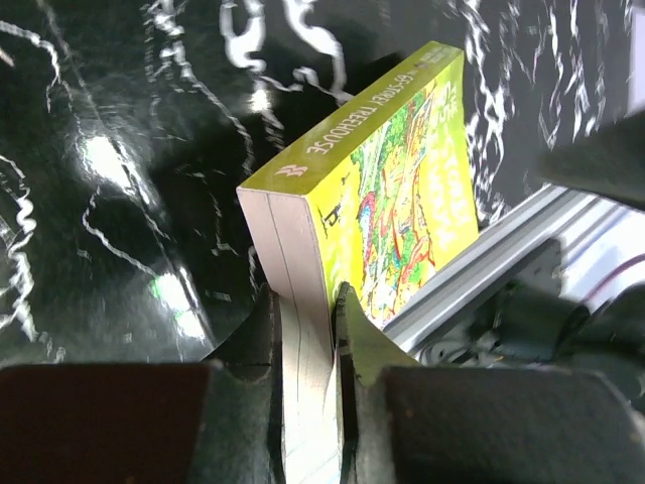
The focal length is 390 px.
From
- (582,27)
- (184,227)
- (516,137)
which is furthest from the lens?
(582,27)

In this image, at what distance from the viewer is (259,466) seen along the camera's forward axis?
6.8 cm

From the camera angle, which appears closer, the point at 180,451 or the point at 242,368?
the point at 180,451

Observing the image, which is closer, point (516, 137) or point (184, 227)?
point (184, 227)

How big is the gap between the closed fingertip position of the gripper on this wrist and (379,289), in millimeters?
32

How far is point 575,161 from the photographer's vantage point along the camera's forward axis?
17.5 cm

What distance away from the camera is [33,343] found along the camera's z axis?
16.8 centimetres

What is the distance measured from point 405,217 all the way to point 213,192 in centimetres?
9.7

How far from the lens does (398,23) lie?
0.24m

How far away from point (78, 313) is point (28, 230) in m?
0.04

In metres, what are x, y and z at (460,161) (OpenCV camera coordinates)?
(0.083, -0.051, 0.238)

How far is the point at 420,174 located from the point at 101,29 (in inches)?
5.92

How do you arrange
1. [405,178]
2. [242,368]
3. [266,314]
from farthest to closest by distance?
[405,178]
[266,314]
[242,368]

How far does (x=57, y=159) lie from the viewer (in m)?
0.16

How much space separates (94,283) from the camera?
177 millimetres

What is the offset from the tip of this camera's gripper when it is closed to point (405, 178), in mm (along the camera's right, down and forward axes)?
(37, -48, 18)

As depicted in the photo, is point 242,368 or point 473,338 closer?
point 242,368

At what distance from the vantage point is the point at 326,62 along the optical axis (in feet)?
0.72

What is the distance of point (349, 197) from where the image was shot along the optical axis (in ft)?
0.41

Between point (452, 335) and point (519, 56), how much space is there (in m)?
0.23

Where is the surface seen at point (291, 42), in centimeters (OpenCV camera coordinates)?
(-1.7, -10.8, 20.8)

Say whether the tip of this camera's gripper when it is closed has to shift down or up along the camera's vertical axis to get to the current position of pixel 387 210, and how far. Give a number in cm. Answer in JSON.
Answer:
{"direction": "up", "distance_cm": 3.3}

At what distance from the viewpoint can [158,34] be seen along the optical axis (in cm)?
17.3

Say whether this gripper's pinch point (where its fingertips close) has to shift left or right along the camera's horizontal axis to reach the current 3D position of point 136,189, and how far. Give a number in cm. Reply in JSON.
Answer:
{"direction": "left", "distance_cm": 8.4}

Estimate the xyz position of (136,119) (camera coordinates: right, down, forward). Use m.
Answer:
(-0.084, -0.056, 0.174)

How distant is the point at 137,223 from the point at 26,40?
0.08 metres

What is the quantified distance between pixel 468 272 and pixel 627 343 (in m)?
0.12
